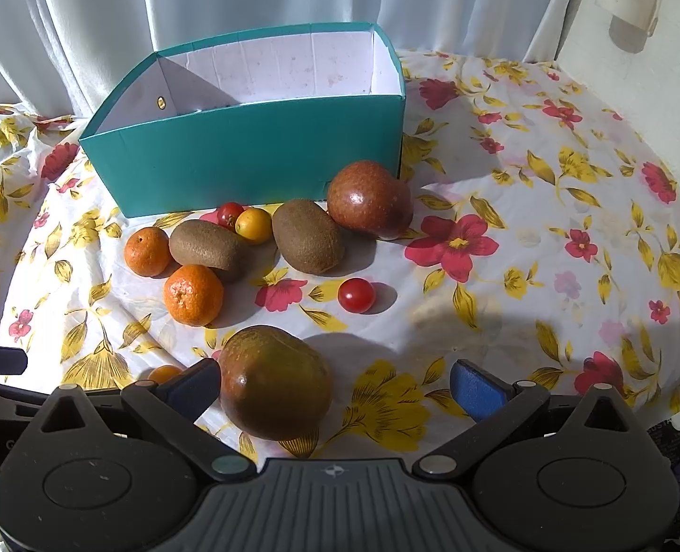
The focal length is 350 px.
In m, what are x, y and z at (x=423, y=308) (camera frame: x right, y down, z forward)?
(0.063, 0.024, 0.259)

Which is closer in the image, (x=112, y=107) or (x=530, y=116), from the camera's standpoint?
(x=112, y=107)

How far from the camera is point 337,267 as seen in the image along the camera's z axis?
279 millimetres

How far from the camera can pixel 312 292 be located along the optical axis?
0.268m

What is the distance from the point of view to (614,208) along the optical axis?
1.042 feet

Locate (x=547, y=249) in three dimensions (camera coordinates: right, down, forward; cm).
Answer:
(19.3, -2.5, 28.7)

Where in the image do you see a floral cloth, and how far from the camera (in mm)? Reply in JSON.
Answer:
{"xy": [518, 252], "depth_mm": 285}

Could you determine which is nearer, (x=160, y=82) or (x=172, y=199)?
(x=172, y=199)

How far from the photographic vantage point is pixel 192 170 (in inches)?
10.86

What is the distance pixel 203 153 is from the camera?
10.26 inches

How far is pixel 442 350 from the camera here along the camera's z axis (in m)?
0.240

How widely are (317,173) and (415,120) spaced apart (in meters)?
0.180

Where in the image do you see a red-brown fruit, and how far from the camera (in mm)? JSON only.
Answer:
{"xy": [368, 200], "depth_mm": 246}

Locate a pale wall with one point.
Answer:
(636,59)

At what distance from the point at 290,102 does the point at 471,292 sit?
0.198m

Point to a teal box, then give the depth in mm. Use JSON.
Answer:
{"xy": [254, 147], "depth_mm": 261}

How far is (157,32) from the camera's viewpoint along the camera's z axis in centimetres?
36.4

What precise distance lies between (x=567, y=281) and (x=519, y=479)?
0.284 m

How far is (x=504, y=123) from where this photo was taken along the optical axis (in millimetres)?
393

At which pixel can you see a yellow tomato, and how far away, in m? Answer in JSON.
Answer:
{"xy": [254, 225], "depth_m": 0.276}

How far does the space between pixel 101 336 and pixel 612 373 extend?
0.435 metres
